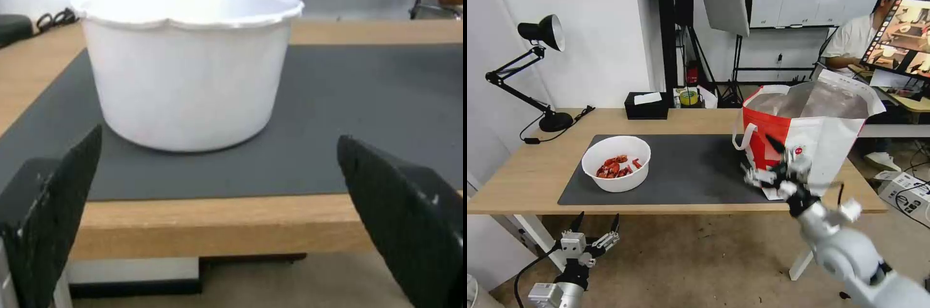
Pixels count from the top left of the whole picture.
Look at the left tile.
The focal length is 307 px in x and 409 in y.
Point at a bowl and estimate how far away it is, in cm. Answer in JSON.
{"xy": [189, 69], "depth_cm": 23.2}
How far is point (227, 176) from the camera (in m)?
0.250
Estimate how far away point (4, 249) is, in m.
0.074
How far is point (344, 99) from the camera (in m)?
0.374
